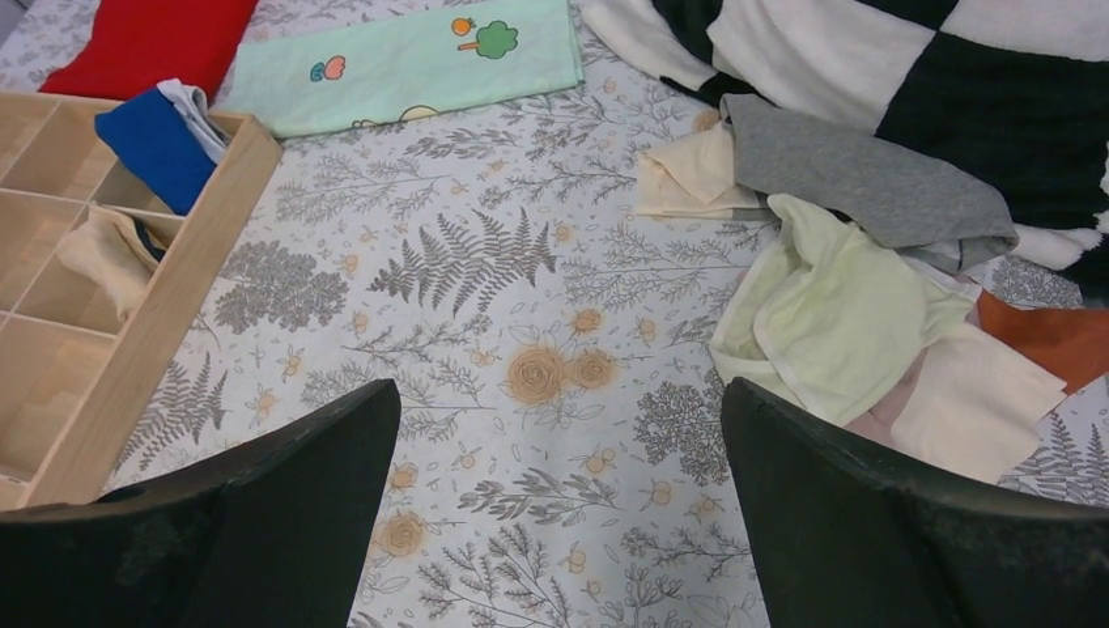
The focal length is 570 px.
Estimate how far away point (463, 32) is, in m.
0.57
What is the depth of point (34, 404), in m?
0.46
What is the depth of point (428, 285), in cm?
45.9
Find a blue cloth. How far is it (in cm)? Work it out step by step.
Pixel: (140, 130)
Edges: (132, 173), (186, 125)
Size in pixels = √((186 − 132)² + (173 − 125)²) = 72 px
Actual size ≈ 6.0 cm
Depth = focal length × actual size ÷ size in pixels = 570 × 6.0 ÷ 72 = 47.5 cm
